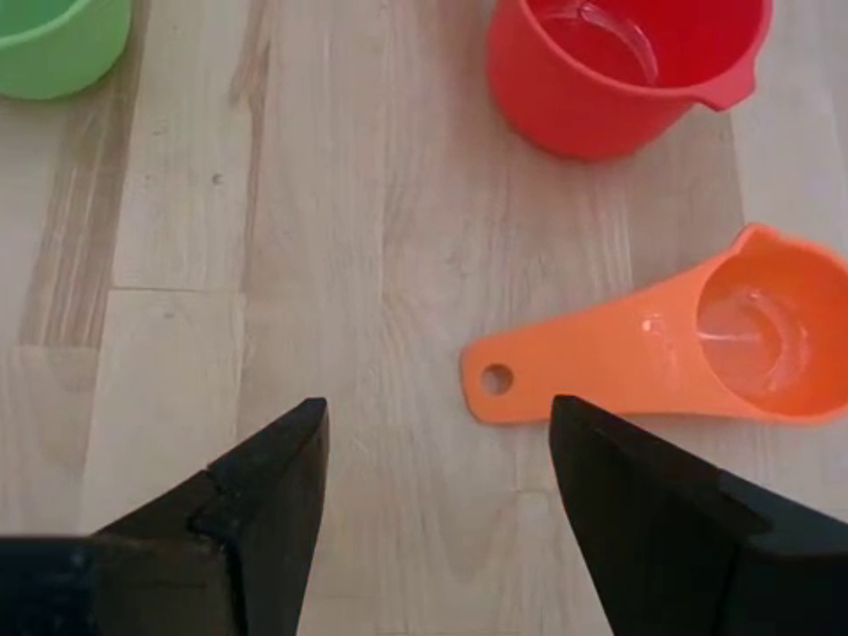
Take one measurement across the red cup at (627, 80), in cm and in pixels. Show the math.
True size ≈ 8.2 cm
Edge pixels: (490, 80), (753, 80)
Size in pixels = 753 - 490 = 263 px
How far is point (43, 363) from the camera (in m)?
0.187
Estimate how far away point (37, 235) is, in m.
0.197
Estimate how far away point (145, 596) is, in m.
0.041
